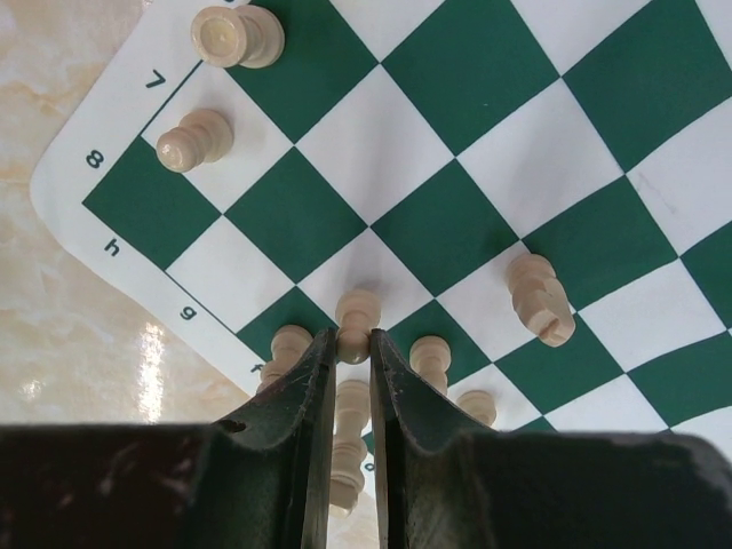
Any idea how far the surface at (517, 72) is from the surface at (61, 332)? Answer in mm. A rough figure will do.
207
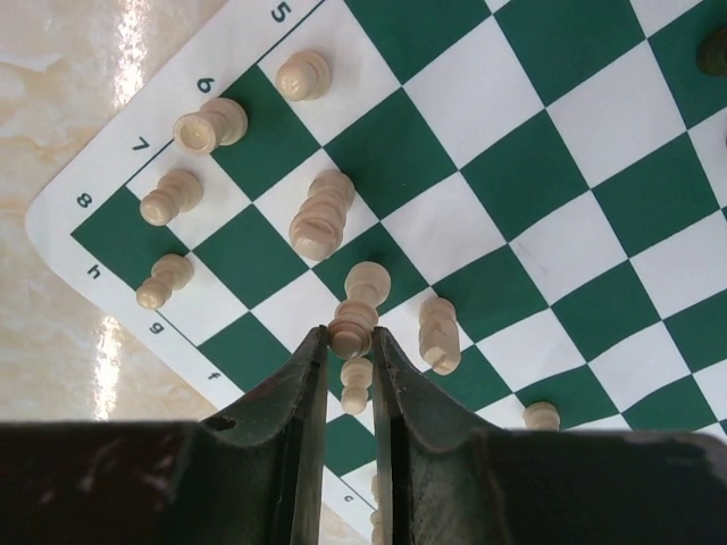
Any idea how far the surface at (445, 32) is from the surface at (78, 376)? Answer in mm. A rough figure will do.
238
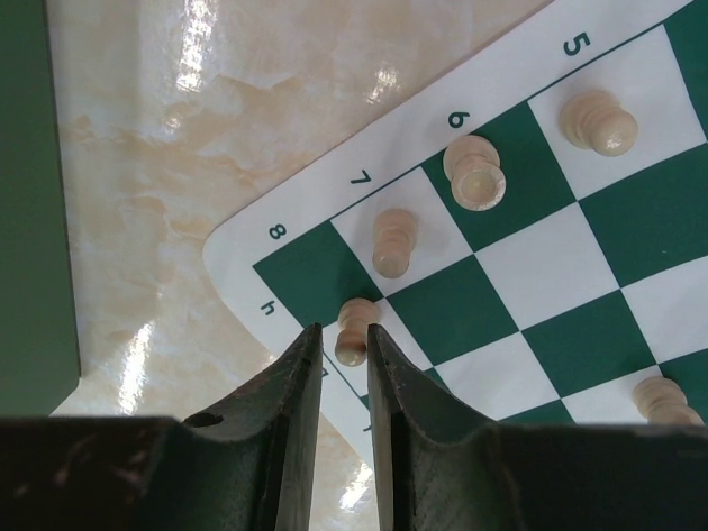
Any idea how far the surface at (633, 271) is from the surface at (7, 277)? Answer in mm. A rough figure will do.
218
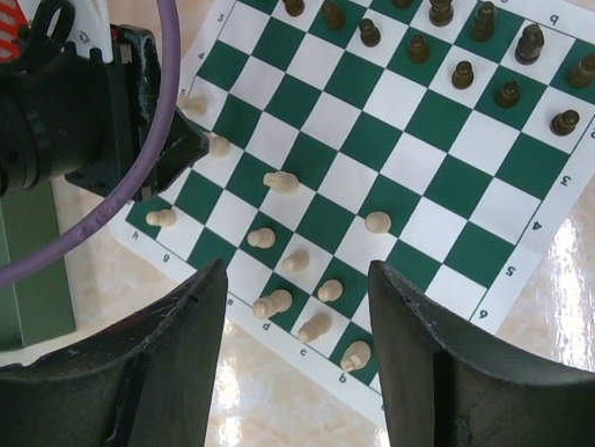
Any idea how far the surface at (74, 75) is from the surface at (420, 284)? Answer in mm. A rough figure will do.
264
